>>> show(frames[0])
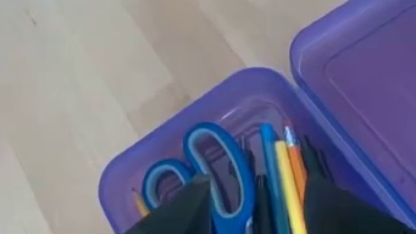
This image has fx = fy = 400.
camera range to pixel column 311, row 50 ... 10.9 in
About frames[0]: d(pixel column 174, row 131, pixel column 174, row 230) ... 7.4 in
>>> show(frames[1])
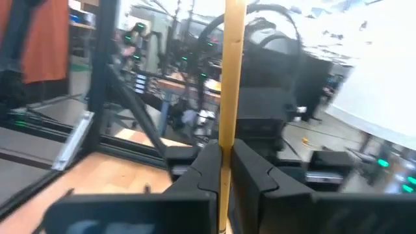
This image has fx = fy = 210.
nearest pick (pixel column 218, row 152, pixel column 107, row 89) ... pixel column 218, row 152
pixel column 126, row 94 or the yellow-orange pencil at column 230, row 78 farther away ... pixel column 126, row 94
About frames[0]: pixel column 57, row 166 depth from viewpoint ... 12.1 in
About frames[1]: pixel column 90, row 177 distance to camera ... 18.2 in
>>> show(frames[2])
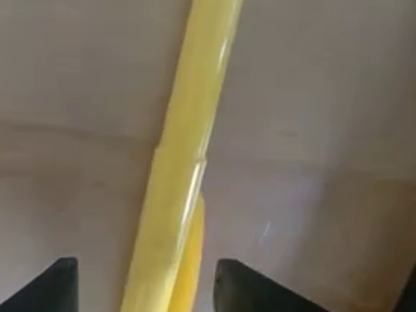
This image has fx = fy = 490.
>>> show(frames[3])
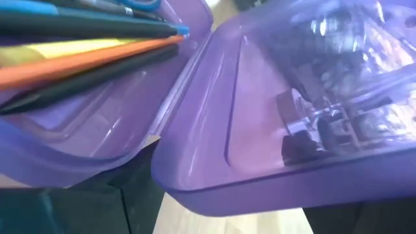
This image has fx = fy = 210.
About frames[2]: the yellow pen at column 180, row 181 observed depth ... 4.5 in
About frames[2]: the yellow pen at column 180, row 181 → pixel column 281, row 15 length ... 1.7 in
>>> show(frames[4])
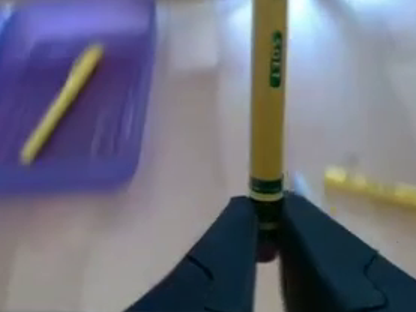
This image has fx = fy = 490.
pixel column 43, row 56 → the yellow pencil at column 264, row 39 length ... 16.2 in
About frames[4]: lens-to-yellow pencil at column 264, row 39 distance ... 3.6 in
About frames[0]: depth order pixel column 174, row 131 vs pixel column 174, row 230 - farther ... pixel column 174, row 131
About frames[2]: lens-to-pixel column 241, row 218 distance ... 5.2 in
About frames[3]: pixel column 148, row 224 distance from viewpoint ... 3.1 in
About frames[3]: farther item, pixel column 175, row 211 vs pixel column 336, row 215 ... pixel column 175, row 211
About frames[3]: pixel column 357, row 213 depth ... 2.5 in
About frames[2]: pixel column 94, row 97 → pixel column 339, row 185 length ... 2.8 in
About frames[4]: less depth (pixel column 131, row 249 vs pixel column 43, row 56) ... pixel column 131, row 249
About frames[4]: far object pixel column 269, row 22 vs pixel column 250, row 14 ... pixel column 250, row 14
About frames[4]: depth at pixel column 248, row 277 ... 2.7 in
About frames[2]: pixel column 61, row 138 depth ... 4.3 in
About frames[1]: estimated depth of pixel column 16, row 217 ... 13.1 in
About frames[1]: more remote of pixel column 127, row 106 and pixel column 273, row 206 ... pixel column 127, row 106
